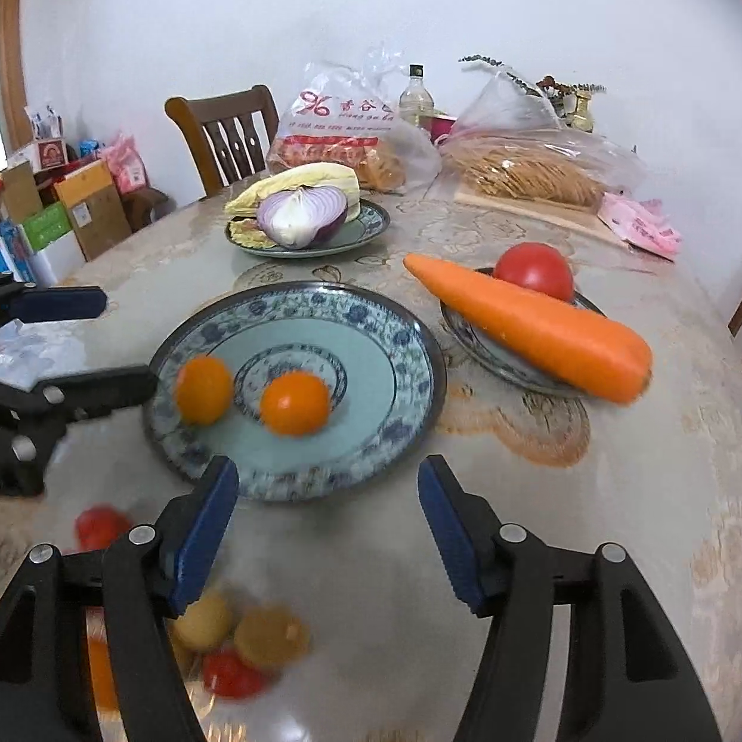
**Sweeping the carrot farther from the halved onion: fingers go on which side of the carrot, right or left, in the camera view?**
left

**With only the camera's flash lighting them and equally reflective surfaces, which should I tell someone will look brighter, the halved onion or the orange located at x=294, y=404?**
the orange

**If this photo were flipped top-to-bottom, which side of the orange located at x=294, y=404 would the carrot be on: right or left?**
right

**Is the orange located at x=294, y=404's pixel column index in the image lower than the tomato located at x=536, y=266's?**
yes

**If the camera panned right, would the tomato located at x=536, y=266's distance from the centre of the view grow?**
no

